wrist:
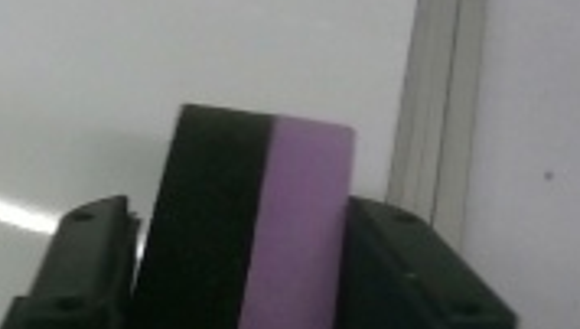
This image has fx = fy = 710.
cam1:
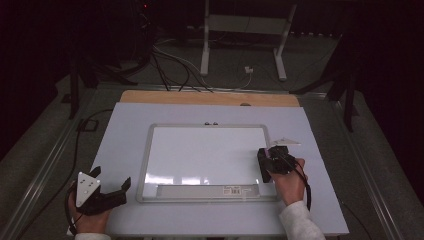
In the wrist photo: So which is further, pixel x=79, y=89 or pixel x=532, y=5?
I think pixel x=532, y=5.
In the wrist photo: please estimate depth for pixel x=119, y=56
Approximately 177 mm.
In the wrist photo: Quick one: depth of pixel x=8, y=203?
Somewhere near 153 mm.
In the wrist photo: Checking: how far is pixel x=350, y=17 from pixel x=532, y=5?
It's about 57 mm.
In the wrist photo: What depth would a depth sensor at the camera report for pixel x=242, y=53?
It's 184 mm away.
